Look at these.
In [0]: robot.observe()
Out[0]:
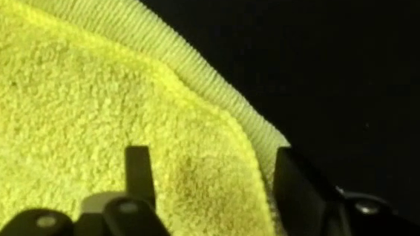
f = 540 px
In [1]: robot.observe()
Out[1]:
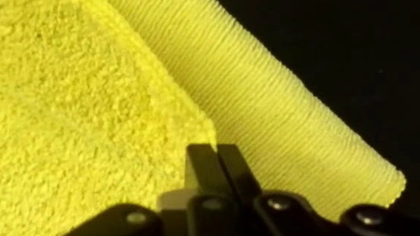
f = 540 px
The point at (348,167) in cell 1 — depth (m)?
Roughly 0.211 meters.

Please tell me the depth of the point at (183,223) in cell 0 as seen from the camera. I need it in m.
Roughly 0.195 meters.

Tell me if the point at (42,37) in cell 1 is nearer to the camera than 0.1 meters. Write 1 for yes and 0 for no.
0

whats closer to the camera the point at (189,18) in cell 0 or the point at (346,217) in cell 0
The point at (346,217) in cell 0.

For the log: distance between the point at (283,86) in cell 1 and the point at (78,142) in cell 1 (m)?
Roughly 0.081 meters.

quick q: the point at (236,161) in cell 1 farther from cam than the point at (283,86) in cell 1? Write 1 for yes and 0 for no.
0

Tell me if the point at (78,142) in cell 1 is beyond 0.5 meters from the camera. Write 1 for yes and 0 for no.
0

